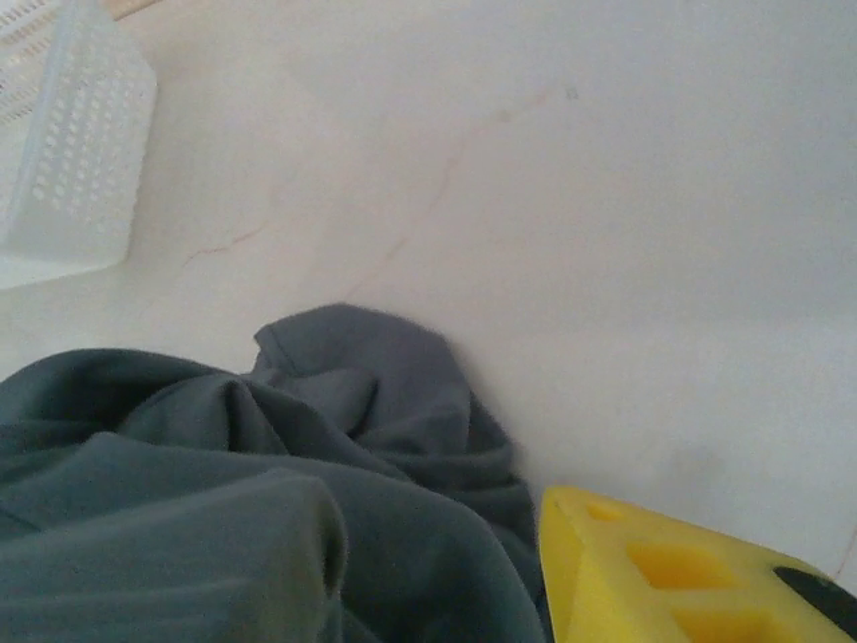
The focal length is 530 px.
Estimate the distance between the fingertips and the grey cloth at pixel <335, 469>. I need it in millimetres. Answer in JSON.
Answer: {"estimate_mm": 79}
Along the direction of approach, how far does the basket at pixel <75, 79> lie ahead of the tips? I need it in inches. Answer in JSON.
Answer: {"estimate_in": 13.8}
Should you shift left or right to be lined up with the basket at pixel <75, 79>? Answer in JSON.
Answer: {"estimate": "left"}
